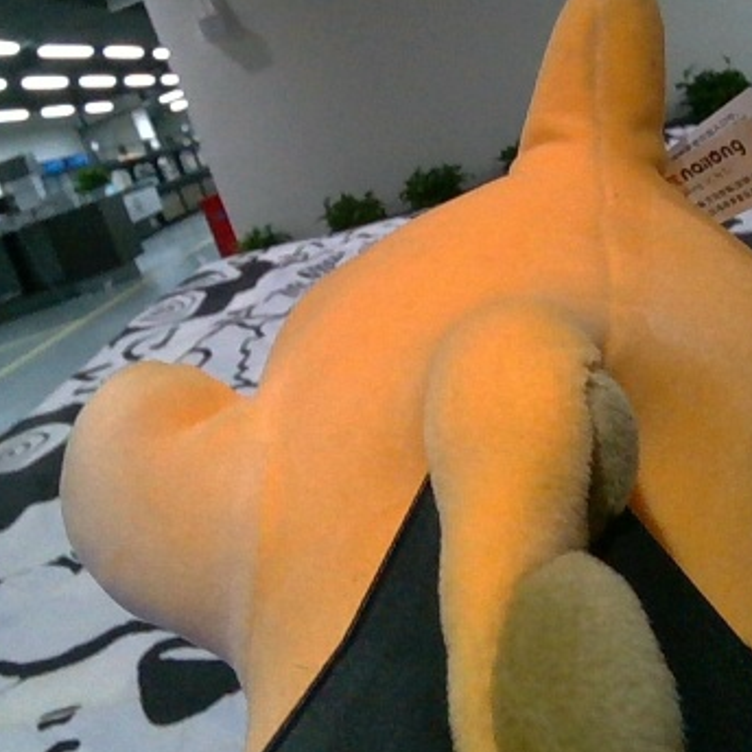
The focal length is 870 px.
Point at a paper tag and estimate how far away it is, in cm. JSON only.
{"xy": [731, 171], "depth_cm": 18.9}
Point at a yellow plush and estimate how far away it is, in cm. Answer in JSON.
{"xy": [567, 350], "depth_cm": 8.1}
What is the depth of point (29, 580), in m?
0.552
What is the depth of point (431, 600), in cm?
7.0
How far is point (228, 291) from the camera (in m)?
1.332
